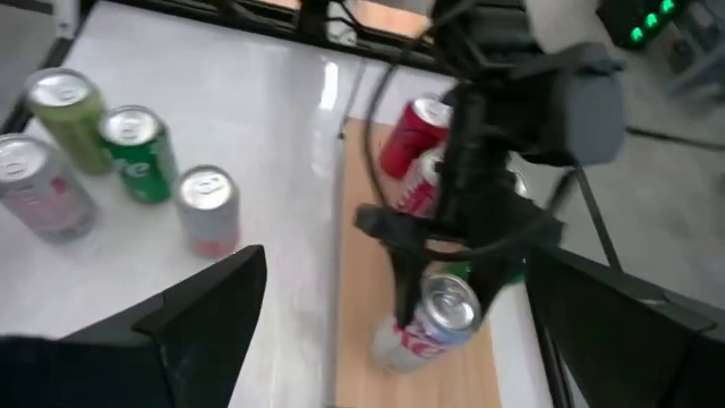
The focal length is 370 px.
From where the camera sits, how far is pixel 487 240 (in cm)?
28.8

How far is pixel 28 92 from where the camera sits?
14.46 inches

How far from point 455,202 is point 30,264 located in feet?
1.53

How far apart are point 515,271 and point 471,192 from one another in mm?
85

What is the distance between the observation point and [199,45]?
626 mm

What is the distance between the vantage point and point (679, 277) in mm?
2078

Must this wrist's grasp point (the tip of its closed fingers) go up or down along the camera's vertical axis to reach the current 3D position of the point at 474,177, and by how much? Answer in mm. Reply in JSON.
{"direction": "up", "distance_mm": 41}

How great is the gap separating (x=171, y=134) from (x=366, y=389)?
43.5 centimetres

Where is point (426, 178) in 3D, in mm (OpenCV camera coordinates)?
(71, -29, 399)

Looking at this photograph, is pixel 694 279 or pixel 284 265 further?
pixel 694 279

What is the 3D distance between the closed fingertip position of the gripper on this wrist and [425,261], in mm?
192

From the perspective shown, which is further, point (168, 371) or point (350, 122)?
point (350, 122)

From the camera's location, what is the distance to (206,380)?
0.07 metres

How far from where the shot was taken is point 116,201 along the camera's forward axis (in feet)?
1.53

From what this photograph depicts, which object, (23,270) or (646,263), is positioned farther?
(646,263)

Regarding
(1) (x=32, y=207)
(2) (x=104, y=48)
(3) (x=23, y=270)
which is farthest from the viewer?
(2) (x=104, y=48)

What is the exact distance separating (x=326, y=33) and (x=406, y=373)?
60.1 cm

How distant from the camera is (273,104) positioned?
60.9 cm

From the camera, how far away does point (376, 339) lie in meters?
0.42

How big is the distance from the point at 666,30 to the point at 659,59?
272mm

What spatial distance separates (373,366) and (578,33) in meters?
3.70

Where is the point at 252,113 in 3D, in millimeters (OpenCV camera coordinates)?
(-175, -146, 588)

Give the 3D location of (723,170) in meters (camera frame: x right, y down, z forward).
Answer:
(2.785, -0.266, 2.796)

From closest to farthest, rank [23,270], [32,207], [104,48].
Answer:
[32,207]
[23,270]
[104,48]

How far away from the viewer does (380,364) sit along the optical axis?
1.370 feet

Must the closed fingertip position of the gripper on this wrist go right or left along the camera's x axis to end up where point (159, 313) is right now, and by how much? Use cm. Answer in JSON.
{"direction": "left", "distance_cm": 4.7}

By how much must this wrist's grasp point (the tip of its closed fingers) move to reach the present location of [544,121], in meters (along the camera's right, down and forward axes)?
(0.109, -0.073, 0.128)
